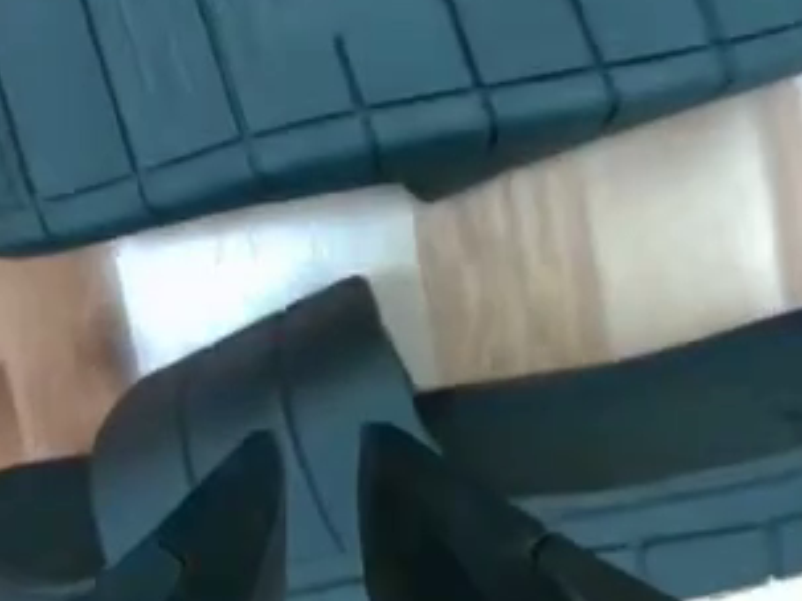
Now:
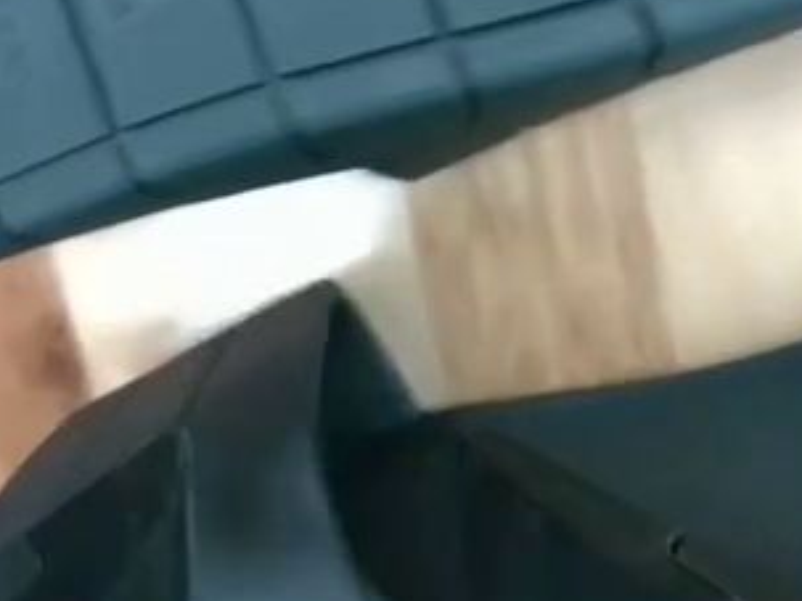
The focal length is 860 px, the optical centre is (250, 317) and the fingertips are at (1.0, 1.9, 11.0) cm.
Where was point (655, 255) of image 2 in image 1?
[597, 276]
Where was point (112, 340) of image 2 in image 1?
[161, 330]
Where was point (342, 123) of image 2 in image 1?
[408, 141]
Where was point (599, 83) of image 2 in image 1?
[575, 130]
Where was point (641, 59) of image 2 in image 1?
[605, 114]
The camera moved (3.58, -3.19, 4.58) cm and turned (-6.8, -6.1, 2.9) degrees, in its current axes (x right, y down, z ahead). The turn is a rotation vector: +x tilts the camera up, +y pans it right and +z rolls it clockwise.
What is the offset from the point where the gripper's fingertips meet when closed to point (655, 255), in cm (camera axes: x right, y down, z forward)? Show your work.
In image 1: (597, 276)
Lens distortion: small
Without the rotation = (597, 276) rotated by (6.8, 6.1, -2.9) degrees = (709, 147)
Parallax in y = 147 − 255 = -108 px
Pixels from centre = 147 − 317 = -170 px
Depth = (focal length × move down − pixels from centre × move ahead) / parallax = (860 × (-3.19) − (-170) × 4.58) / (-108) = (-2743.4 − (-778.6)) / (-108) = -1964.8 / (-108) = 18.2 cm
Right of the camera = (x − centre x) × depth / focal length = (655 − 250) × 18.2 / 860 = 8.6 cm
Down from the camera = (y − centre y) × depth / focal length = (255 − 317) × 18.2 / 860 = -1.3 cm
From the fingertips = (right, down, depth) − fingertips = (8.6, -1.3, 18.2) − (1.0, 1.9, 11.0) = (7.6, -3.2, 7.2) cm
If I closed now, would that point be between the fingertips? no
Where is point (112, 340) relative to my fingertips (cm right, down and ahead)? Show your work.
In image 1: (161, 330)
Lens distortion: small
Without the rotation = (161, 330) rotated by (6.8, 6.1, -2.9) degrees = (251, 230)
Parallax in x = 251 − 112 = 139 px
Pixels from centre = 251 − 250 = 1 px
Depth = (focal length × move right − pixels from centre × move ahead) / parallax = (860 × 3.58 − 1 × 4.58) / 139 = (3078.8 − 4.58) / 139 = 3074.22 / 139 = 22.1 cm
Right of the camera = (x − centre x) × depth / focal length = (112 − 250) × 22.1 / 860 = -3.5 cm
Down from the camera = (y − centre y) × depth / focal length = (340 − 317) × 22.1 / 860 = 0.6 cm
From the fingertips = (right, down, depth) − fingertips = (-3.5, 0.6, 22.1) − (1.0, 1.9, 11.0) = (-4.5, -1.3, 11.1) cm
If I closed now, would that point be between the fingertips? no
